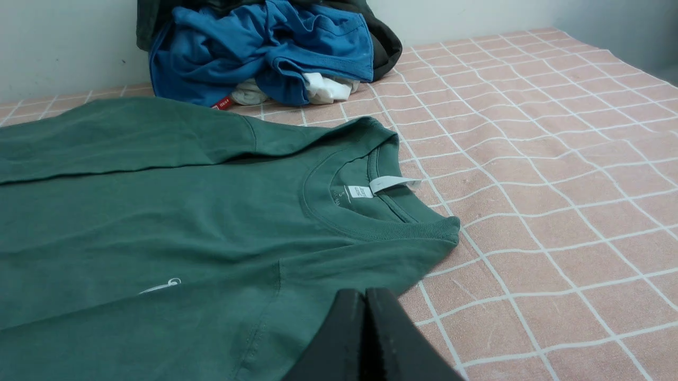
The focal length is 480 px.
The shoulder @ (371, 262) is how far from the camera, in cm? Leave out the unit.
36.4

Point (67, 154) — depth, in cm? Leave out the unit.
51.5

Give me the range from the camera to point (522, 263). [cm] Leave out the unit.
35.3

Depth estimate for point (84, 259), please. [cm] Leave out the unit.
38.6

For point (645, 359) and point (149, 128), which is farther from the camera?
point (149, 128)

